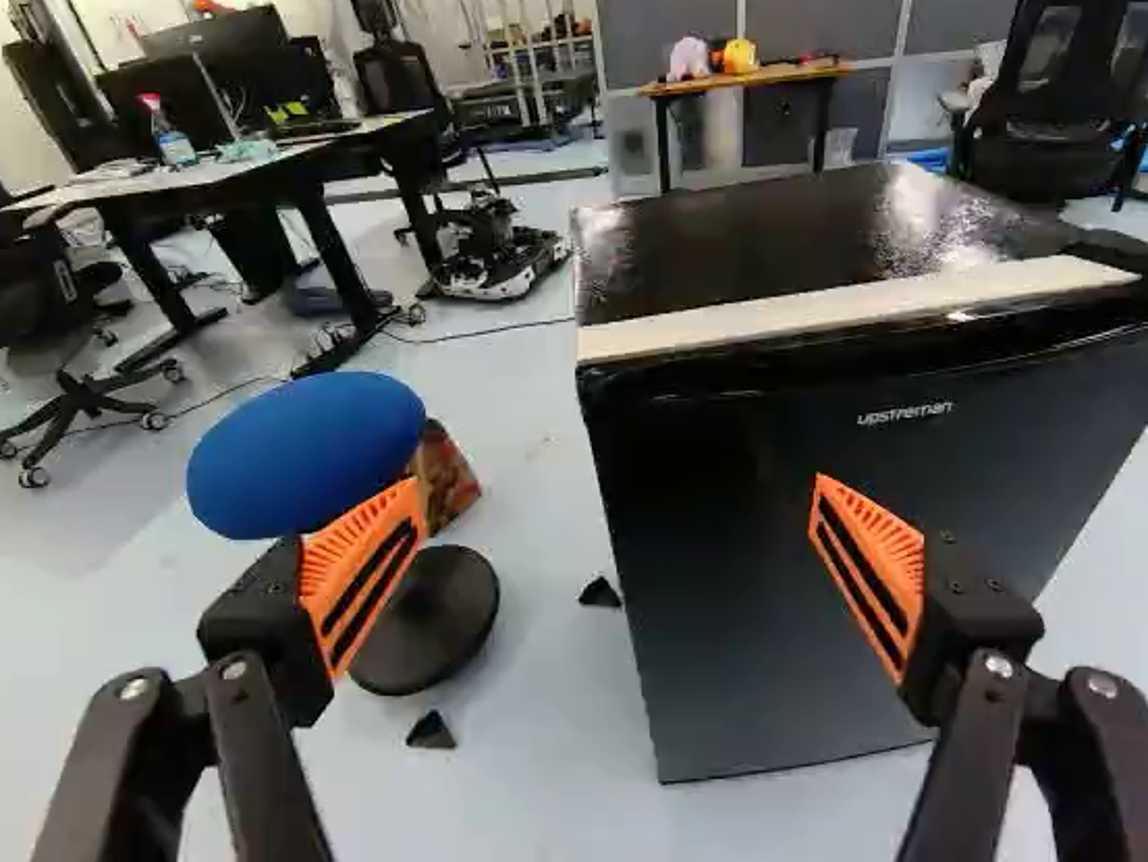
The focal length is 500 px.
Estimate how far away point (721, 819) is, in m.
0.72
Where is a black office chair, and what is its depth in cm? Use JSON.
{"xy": [1059, 71], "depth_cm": 140.5}
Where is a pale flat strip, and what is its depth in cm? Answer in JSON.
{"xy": [862, 306], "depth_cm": 35.9}
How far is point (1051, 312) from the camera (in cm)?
33.4
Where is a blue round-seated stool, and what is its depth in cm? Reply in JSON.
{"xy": [308, 455], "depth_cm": 63.4}
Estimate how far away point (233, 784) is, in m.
0.08
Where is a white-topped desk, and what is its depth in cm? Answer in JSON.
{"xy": [177, 179], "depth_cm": 142.6}
